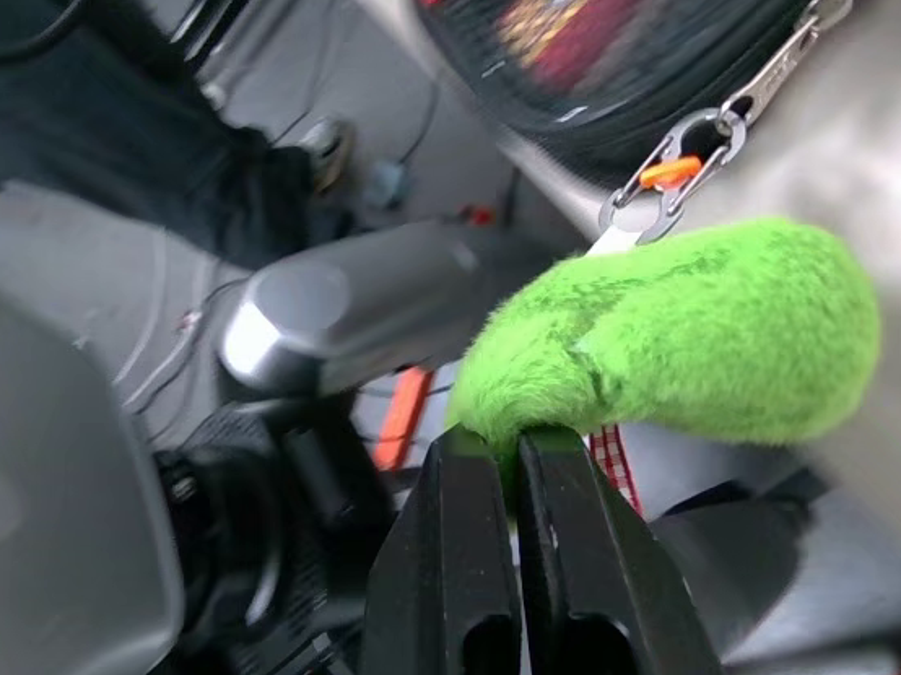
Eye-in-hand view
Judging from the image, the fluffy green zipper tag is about 5 cm long.
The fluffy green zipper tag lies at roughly 8 cm from the camera.
